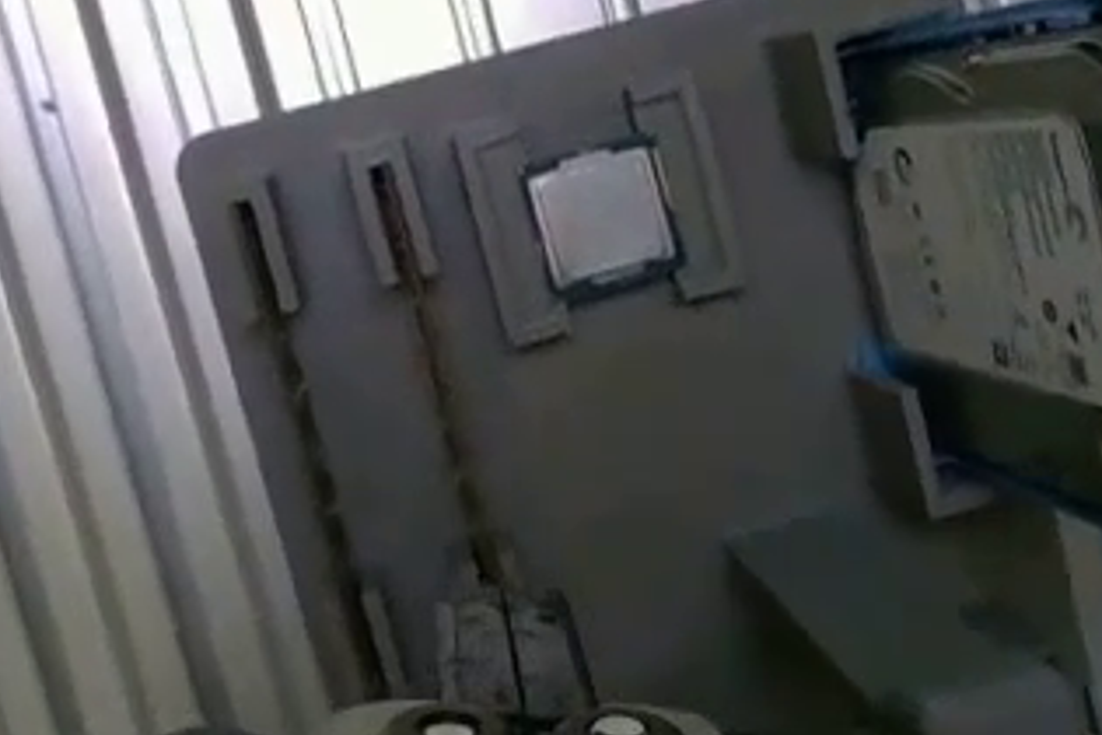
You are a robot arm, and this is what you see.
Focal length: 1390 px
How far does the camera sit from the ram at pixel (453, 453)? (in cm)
Approx. 37.2 cm.
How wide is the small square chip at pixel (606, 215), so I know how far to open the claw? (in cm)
Approx. 3.4 cm.
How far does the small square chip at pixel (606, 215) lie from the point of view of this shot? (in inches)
Approx. 14.1 in.
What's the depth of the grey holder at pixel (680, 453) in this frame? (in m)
Approx. 0.375 m.
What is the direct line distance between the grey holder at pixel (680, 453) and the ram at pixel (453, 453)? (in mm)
Approx. 62 mm.
